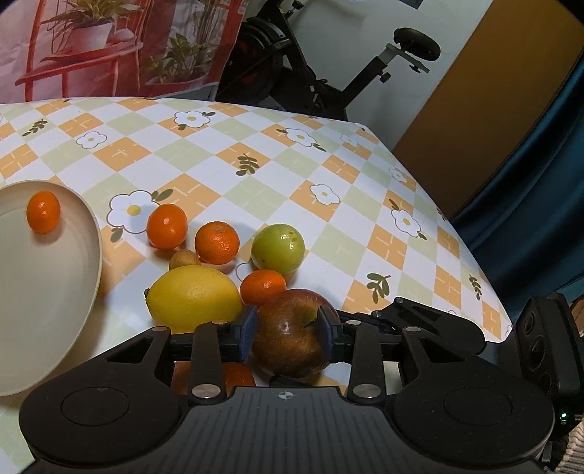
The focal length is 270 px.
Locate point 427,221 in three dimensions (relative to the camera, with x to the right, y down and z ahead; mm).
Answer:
(242, -44, 423)

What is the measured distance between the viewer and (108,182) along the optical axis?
9.53 inches

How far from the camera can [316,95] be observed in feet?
3.385

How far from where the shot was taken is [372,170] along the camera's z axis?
45.8 centimetres

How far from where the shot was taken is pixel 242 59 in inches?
43.98

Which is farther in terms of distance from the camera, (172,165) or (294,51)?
(294,51)

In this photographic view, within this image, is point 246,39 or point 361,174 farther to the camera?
point 246,39

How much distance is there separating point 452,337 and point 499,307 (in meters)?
0.311

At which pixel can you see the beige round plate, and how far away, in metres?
(93,263), 0.173 metres

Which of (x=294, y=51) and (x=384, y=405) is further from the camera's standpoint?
(x=294, y=51)

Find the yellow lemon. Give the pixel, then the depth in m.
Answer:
(193, 297), 0.157 m

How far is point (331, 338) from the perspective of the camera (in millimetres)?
112

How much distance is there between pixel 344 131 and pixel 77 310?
548 millimetres

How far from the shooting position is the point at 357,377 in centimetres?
6.6

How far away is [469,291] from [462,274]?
0.102ft

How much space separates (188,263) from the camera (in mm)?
198

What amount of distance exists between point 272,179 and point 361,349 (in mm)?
284

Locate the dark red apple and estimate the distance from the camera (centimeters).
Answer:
(292, 334), 15.0 centimeters

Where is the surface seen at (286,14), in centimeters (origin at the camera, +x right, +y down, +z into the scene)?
(0.2, -106.8, 91.8)

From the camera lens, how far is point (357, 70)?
46.25 inches
